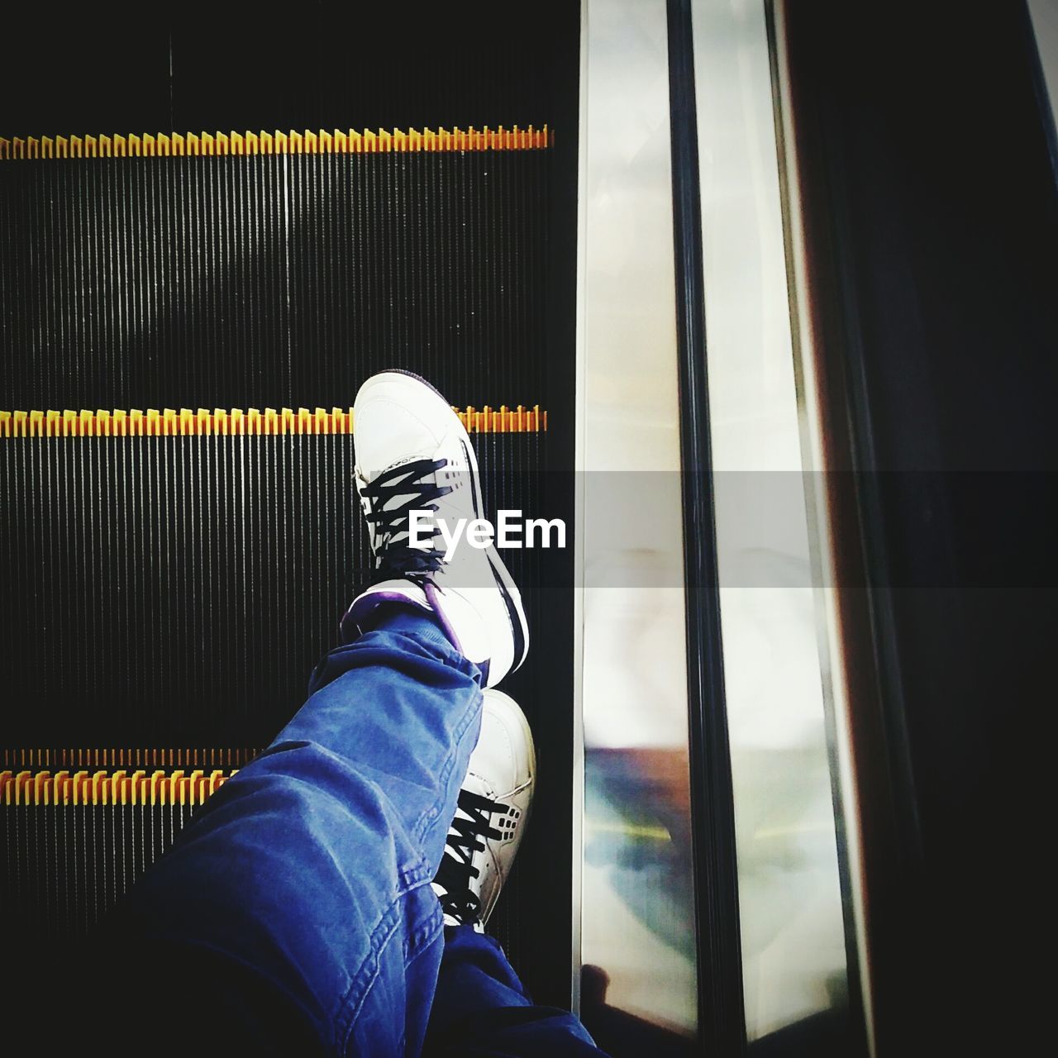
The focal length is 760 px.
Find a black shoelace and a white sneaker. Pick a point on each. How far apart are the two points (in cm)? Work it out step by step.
Black shoelace: pixel (464, 856), depth ≈ 62.9 cm
White sneaker: pixel (448, 489), depth ≈ 68.2 cm
Offset in the image plane ≈ 30.9 cm
Depth offset = 68.2 − 62.9 = 5.3 cm
Straight-line distance = √(offset in the image plane² + depth offset²) = √(30.9² + 5.3²) = 31.4 cm
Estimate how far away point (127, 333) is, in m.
0.670
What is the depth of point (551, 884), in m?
0.580
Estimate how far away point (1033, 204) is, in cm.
33.3
